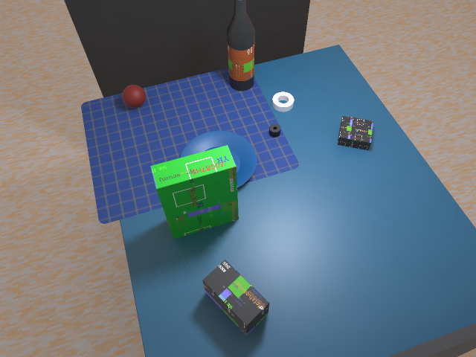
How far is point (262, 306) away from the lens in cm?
79.2

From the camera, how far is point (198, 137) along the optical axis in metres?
1.11

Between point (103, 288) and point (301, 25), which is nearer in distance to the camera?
point (301, 25)

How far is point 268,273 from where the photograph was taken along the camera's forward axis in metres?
0.91

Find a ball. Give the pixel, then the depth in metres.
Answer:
(134, 96), 1.154 metres

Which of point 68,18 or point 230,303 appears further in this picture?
point 68,18

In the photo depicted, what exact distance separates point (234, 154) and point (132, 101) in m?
0.34

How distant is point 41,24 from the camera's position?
8.911ft

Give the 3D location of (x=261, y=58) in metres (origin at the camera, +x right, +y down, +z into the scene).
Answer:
(0.094, -0.484, 1.634)

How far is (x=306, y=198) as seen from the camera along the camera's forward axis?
3.337 feet

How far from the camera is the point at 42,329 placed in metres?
1.60

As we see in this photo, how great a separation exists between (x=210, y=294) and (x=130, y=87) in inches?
25.20

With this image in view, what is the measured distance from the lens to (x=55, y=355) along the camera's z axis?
1.54 meters

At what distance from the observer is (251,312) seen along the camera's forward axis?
0.79 metres

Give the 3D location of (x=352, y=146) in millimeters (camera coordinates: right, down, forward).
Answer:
(311, -87, 1098)

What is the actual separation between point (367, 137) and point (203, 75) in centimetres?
53.8

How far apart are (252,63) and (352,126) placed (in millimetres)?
336

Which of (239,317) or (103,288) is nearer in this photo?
(239,317)
